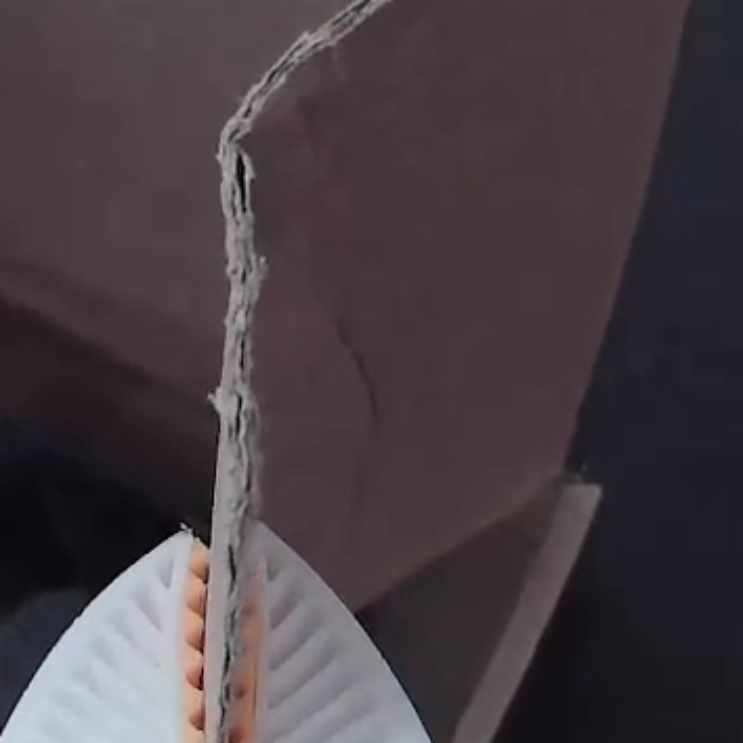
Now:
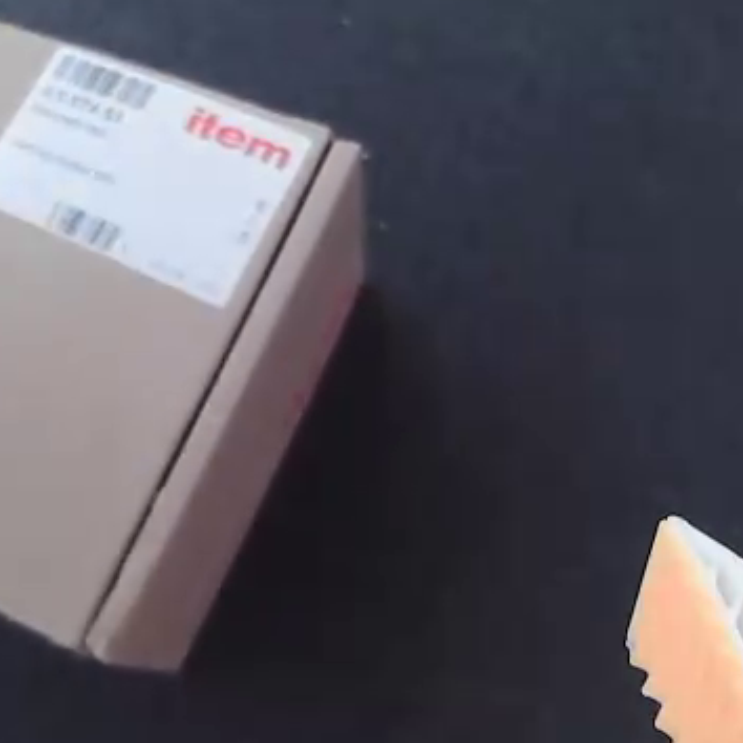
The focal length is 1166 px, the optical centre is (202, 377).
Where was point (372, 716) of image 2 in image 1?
out of view
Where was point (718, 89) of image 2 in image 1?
out of view
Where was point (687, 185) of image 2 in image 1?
out of view
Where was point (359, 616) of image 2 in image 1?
out of view
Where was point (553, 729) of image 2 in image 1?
out of view
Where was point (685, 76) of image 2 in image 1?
out of view
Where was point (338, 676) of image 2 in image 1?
out of view
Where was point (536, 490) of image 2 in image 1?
out of view
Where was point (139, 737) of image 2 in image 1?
out of view
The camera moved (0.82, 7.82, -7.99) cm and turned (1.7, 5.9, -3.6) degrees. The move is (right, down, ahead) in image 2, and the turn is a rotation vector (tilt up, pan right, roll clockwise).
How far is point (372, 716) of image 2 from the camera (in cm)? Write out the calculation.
Match in image 1: out of view, so can't triangulate
Estimated depth ≈ 30.3 cm
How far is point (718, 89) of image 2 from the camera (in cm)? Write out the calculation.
Match in image 1: out of view, so can't triangulate
Estimated depth ≈ 34.2 cm
